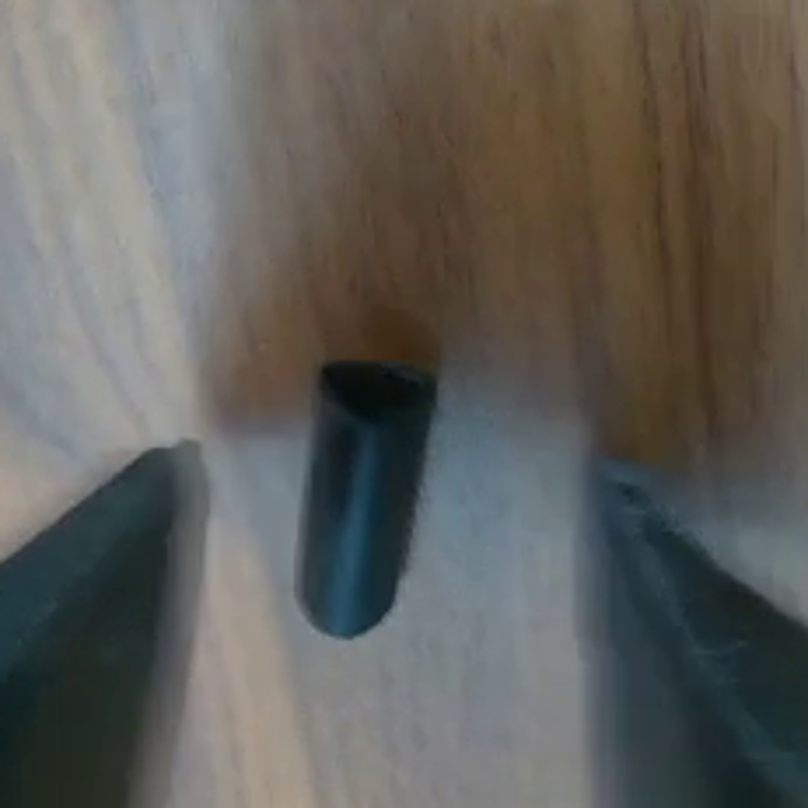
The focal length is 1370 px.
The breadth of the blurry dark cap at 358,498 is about 1.2cm.
